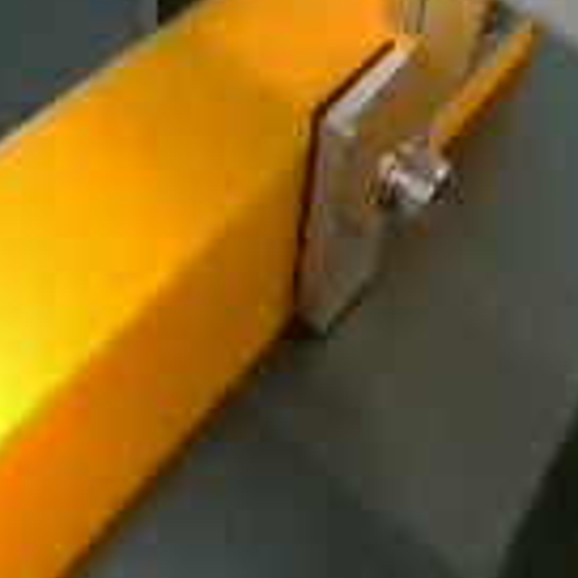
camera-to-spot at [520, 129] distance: 18 cm
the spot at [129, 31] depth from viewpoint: 19 cm
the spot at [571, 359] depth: 14 cm
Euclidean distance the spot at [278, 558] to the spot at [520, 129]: 11 cm
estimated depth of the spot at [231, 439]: 13 cm
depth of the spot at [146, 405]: 11 cm
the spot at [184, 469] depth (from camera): 12 cm
